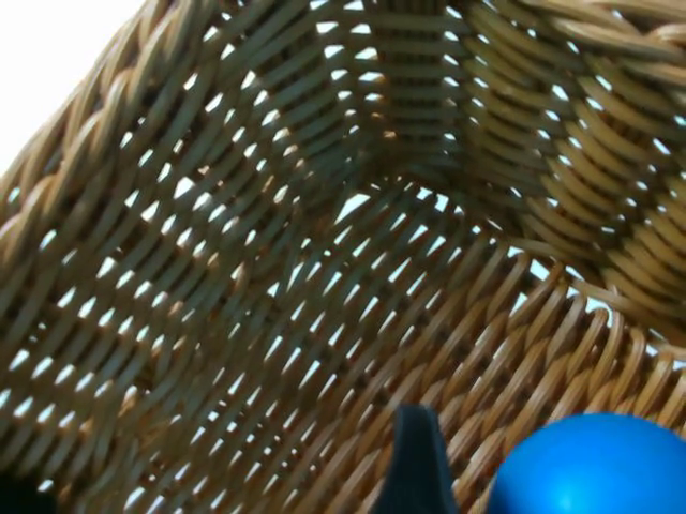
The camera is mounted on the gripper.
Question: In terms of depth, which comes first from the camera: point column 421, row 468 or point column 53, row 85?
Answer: Point column 421, row 468.

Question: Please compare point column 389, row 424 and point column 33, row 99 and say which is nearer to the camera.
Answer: Point column 389, row 424.

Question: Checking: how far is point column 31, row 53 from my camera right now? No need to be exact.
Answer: ~31 cm.

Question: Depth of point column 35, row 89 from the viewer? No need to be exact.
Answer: ~31 cm.

